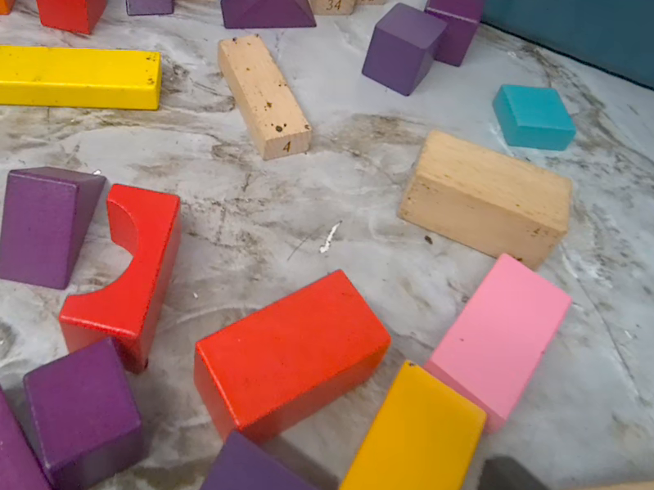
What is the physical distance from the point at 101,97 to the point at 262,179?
3.53 inches

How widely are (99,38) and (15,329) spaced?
6.79 inches

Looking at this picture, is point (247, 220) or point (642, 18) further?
point (642, 18)

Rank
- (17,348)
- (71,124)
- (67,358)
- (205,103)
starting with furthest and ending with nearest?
(205,103) → (71,124) → (17,348) → (67,358)

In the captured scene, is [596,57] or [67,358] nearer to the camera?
[67,358]

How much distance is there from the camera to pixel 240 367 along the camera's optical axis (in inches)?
6.83

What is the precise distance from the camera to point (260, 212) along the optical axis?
24.6cm

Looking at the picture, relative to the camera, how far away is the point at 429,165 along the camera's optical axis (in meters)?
0.243

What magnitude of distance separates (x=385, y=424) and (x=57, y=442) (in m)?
0.100

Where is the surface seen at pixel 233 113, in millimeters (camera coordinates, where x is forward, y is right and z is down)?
(278, -50, -64)

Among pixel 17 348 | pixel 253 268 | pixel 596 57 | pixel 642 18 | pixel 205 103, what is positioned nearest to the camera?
pixel 17 348

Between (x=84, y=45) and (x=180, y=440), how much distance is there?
213mm

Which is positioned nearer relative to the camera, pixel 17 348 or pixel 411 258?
pixel 17 348

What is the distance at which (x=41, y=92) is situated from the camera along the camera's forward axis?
0.245 m

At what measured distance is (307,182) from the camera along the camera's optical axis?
0.262 metres

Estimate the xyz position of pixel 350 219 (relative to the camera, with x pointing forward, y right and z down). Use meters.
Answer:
(0.255, 0.008, -0.012)

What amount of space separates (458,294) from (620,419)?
0.210 feet

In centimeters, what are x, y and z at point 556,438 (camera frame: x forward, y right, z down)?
(22.0, 7.5, 6.0)

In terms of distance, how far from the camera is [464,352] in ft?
0.699

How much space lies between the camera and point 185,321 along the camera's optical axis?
0.209 m

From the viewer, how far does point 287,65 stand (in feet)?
1.007

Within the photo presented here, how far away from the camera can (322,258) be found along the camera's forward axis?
0.789 ft

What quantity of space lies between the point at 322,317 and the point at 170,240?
6.1 cm
